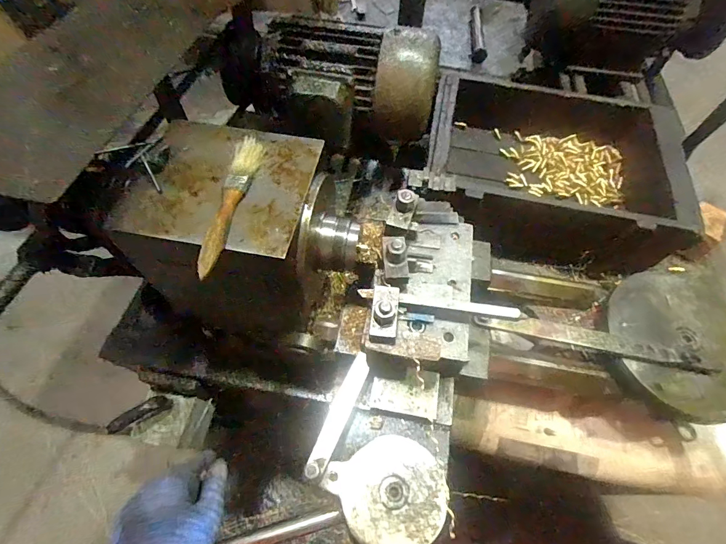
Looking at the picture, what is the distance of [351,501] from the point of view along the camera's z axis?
1.163 ft

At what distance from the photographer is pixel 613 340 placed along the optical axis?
0.458 meters

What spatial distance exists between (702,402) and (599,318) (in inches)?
5.37

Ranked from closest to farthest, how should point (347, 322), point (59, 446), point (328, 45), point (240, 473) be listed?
point (347, 322)
point (328, 45)
point (240, 473)
point (59, 446)

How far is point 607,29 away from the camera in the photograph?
0.749 m

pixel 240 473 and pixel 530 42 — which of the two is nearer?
pixel 530 42

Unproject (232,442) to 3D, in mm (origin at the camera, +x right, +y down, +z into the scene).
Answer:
(-380, 498, 1123)

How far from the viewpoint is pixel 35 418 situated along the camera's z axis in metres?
1.393

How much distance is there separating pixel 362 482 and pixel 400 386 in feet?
0.331

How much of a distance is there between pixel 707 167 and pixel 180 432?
238.0 cm

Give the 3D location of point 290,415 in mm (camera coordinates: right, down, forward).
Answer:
(-234, 461, 1236)

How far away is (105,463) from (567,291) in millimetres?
1536

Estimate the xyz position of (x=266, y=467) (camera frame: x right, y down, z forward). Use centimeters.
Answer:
(-28.9, 58.7, 115.7)

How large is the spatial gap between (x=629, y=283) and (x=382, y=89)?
17.61 inches

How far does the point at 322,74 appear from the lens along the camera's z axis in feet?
1.888

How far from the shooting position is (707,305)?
1.643ft

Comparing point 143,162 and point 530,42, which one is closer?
point 143,162

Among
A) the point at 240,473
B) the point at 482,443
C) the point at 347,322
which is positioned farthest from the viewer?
the point at 240,473

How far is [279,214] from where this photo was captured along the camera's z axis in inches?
14.08

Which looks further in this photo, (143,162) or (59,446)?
(59,446)

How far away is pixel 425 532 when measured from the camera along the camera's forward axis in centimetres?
34.3

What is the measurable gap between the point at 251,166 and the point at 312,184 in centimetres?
6.4

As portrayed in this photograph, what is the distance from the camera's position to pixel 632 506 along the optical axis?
3.860 feet
